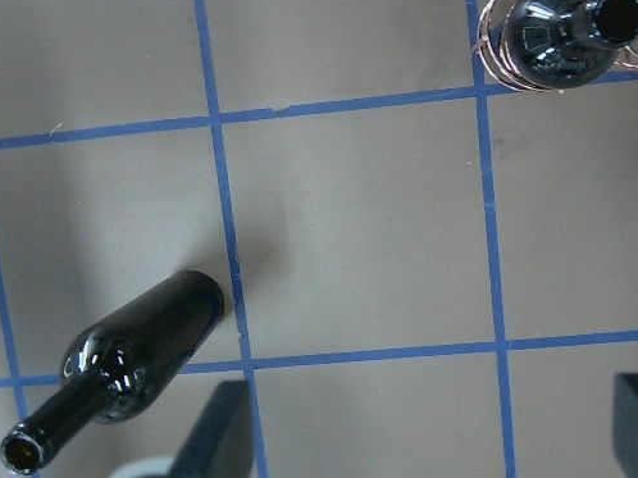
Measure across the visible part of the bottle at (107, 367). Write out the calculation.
Actual span: about 6.8 cm
Edge pixels: (84, 331), (136, 414)
Span in pixels = sqrt((136 - 84)^2 + (414 - 331)^2) = 98 px
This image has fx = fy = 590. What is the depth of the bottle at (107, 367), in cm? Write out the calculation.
Distance = focal length * actual span / span in pixels = 590 * 6.8 / 98 = 40.9 cm
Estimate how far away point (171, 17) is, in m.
0.538
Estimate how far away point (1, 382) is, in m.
0.595
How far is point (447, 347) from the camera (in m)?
0.562
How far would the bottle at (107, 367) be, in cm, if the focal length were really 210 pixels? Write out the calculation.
Distance = focal length * actual span / span in pixels = 210 * 6.8 / 98 = 14.6 cm
